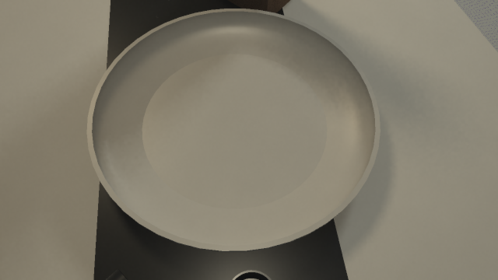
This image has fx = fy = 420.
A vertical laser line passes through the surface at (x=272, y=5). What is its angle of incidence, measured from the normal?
90°
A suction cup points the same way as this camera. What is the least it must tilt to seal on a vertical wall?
59°
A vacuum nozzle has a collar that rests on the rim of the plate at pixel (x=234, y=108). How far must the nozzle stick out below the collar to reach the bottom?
0.025 m
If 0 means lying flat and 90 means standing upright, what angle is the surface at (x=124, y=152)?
19°
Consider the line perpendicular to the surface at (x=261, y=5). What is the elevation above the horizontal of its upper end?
0°
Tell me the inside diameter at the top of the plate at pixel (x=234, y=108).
0.267 m
